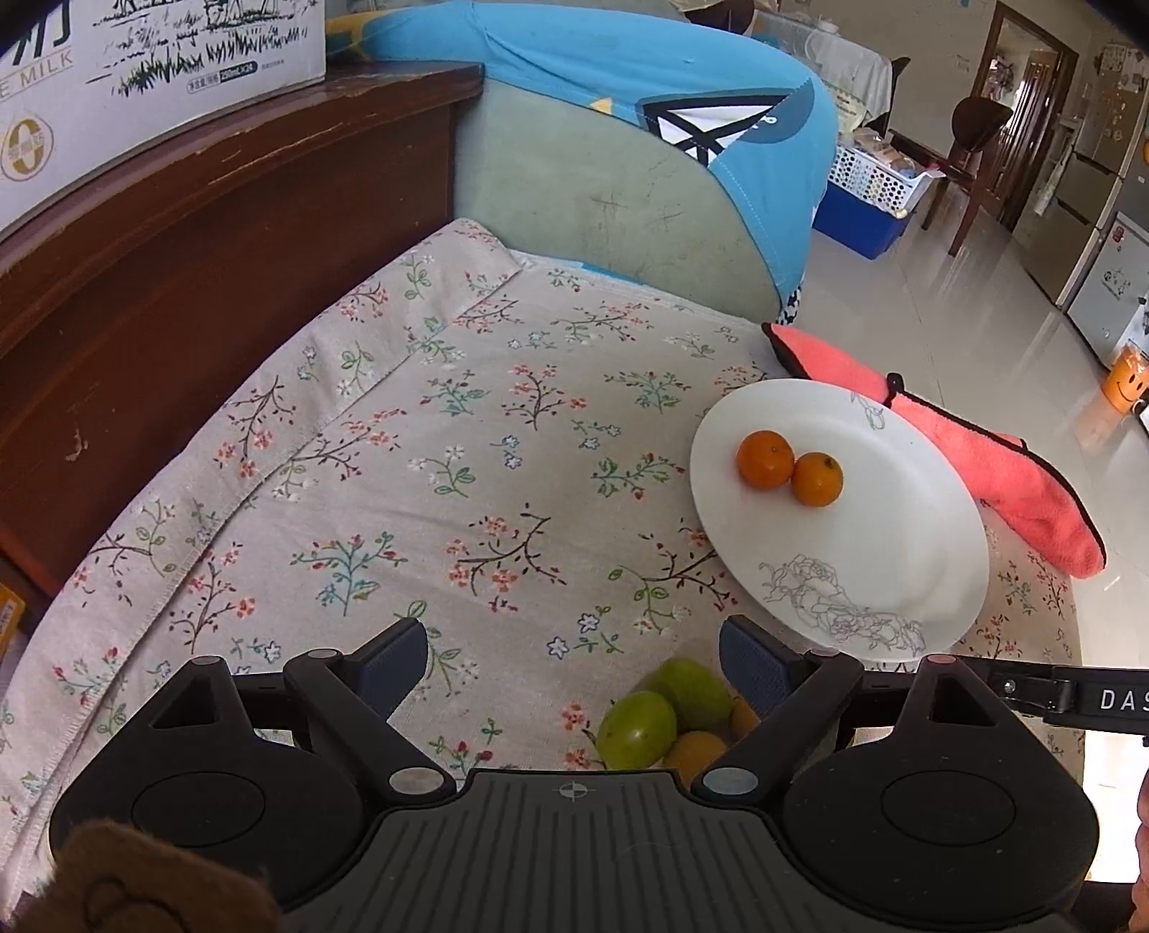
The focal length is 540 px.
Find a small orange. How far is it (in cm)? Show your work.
Position in the image: (763, 451)
Opposite edges: (751, 433), (778, 486)
Apparent size = √((778 − 751)² + (486 − 433)²) = 59 px
Real size ≈ 3.2 cm
Distance = focal length × real size / apparent size = 540 × 3.2 / 59 = 29.3 cm
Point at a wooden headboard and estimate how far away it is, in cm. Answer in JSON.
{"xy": [149, 289], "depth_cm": 17.8}
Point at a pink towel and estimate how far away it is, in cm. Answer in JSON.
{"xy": [999, 471], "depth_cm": 29.4}
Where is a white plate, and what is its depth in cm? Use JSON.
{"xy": [880, 575], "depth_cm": 26.3}
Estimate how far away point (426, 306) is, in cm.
35.8
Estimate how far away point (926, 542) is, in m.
0.279
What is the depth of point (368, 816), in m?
0.054
